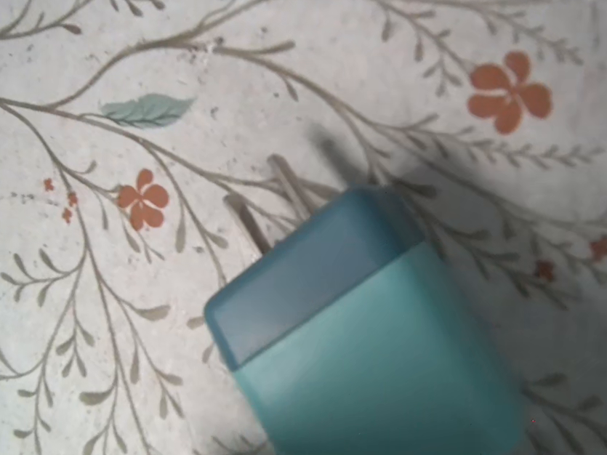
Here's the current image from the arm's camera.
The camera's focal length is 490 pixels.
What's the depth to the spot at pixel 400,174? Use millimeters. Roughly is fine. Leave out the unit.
104
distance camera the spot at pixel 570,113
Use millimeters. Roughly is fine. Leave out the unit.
92
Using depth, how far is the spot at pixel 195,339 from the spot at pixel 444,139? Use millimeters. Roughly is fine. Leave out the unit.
75
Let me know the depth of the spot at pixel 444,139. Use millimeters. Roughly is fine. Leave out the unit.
100
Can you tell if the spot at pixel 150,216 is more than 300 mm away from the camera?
no
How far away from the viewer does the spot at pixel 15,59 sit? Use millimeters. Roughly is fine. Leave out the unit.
140
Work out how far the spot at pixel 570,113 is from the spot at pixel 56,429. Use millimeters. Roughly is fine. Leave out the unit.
154
